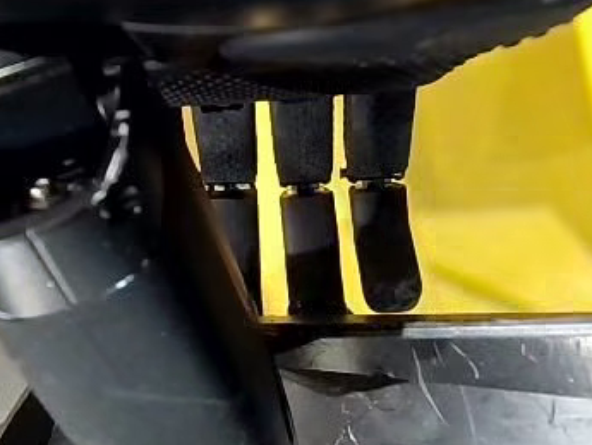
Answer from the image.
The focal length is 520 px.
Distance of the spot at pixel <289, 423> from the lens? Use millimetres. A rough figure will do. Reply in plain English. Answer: 89 mm.
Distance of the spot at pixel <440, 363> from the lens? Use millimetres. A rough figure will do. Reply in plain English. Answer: 101 mm.
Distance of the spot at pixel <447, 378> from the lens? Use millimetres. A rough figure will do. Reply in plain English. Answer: 101 mm.
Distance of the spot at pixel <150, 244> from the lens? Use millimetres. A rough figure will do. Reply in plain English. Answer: 59 mm.
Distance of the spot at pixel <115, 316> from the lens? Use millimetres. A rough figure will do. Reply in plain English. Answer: 59 mm.
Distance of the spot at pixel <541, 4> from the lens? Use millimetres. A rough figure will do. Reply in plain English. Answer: 56 mm.
